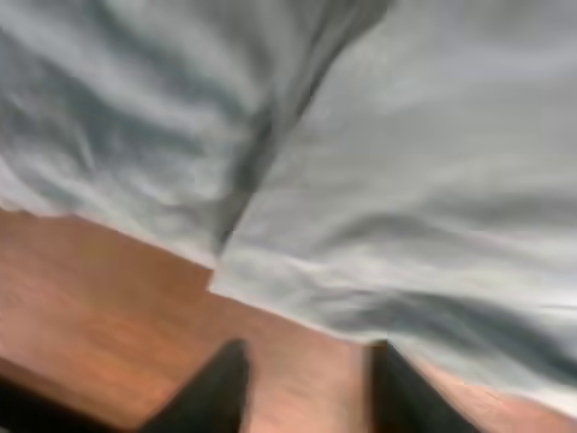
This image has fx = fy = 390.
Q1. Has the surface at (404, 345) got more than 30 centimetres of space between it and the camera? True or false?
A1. false

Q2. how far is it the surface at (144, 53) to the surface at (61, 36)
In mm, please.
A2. around 30 millimetres

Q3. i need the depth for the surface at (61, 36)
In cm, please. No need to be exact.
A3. around 15 centimetres

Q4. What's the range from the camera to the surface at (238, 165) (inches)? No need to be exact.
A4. around 7 inches

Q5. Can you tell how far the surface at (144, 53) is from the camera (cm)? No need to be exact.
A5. around 15 centimetres

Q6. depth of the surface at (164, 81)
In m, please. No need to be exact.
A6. around 0.16 metres

